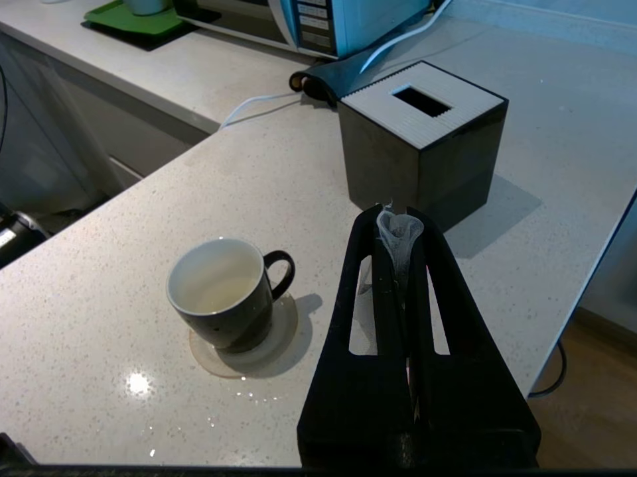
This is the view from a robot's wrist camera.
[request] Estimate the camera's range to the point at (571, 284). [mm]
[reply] 439 mm
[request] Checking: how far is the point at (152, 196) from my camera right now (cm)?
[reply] 61.9 cm
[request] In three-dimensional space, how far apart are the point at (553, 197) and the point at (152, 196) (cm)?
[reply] 53.3 cm
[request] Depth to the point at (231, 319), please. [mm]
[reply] 392 mm
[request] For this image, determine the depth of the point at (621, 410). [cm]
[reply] 108.8 cm
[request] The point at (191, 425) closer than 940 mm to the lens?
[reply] yes
